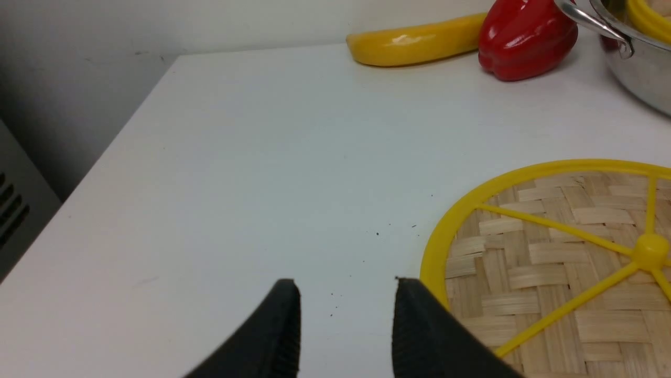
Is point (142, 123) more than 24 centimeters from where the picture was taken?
yes
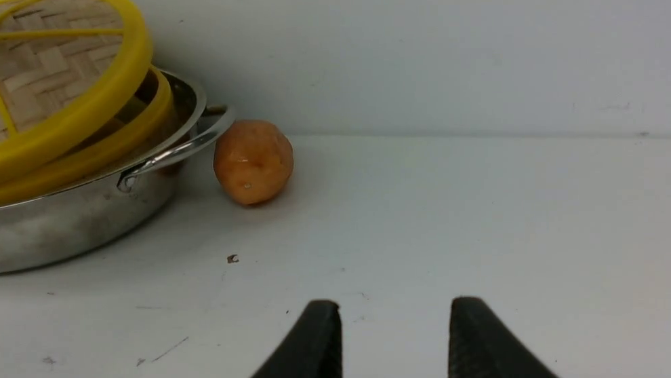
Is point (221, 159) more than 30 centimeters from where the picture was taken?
yes
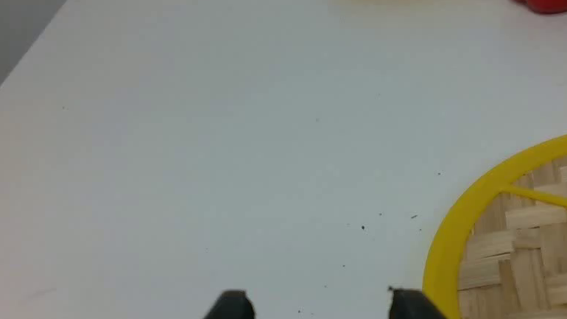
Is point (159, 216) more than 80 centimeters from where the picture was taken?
no
